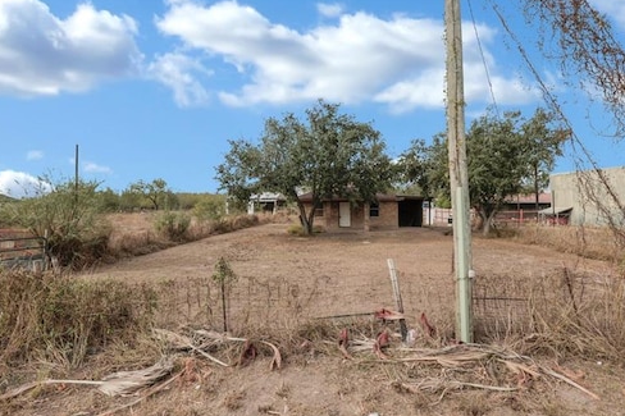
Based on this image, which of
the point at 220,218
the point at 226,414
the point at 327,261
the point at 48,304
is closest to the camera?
the point at 226,414

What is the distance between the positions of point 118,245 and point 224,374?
14.6 m

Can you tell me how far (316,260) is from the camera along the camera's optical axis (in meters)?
16.4

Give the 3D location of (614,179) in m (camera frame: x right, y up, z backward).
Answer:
(17.57, 1.64, -27.62)

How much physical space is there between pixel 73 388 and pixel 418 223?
33.9 meters

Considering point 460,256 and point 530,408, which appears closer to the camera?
point 530,408

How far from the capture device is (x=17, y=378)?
4.12 m

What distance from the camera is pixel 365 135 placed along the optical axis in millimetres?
23789

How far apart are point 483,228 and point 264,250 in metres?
11.3

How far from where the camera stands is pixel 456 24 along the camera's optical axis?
4.67m

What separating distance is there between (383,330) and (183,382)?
1.86 meters

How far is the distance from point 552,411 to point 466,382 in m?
0.65

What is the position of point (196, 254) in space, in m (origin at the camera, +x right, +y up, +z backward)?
(-4.48, -1.78, -18.61)

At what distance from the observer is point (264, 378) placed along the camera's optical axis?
13.2 feet

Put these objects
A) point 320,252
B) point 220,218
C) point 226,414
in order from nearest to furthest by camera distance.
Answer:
point 226,414 → point 320,252 → point 220,218

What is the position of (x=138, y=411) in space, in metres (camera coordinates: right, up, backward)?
(-1.30, -1.52, -3.62)

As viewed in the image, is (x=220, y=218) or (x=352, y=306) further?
(x=220, y=218)

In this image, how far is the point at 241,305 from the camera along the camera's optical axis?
247 inches

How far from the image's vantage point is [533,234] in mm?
20485

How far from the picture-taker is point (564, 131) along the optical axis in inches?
193

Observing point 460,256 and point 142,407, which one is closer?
point 142,407

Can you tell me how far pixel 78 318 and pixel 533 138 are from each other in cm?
2124

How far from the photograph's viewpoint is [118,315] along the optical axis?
471 cm
